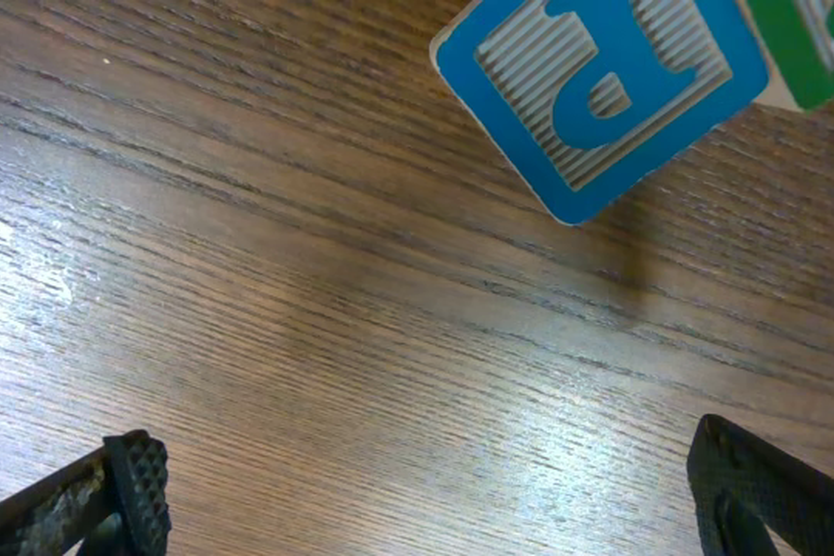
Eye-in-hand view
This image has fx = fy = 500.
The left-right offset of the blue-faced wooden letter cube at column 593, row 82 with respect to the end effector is 2.3 cm to the right.
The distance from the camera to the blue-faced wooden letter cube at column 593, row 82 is 6.0 cm.
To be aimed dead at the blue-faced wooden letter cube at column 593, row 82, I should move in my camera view up.
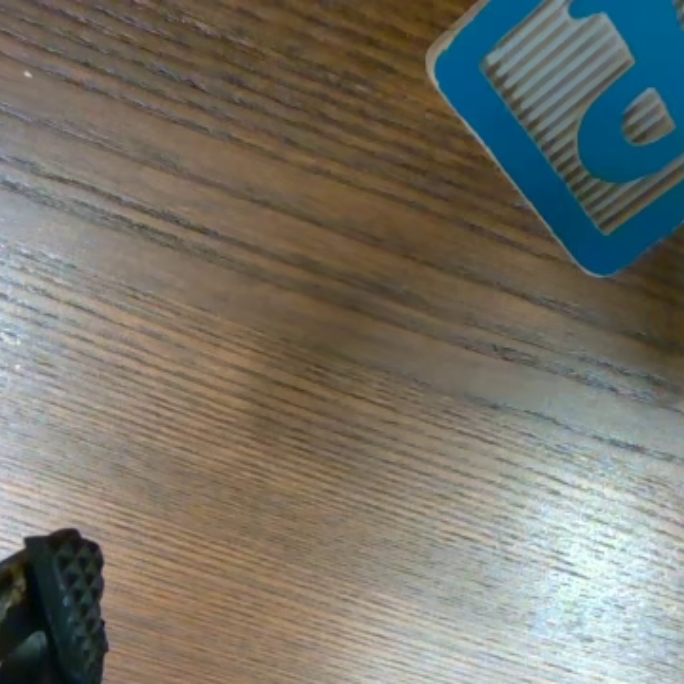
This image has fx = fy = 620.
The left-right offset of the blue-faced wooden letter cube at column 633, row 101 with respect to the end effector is 2.3 cm to the right.
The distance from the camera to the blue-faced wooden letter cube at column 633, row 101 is 6.0 cm.
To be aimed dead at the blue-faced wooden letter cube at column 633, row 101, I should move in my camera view up.
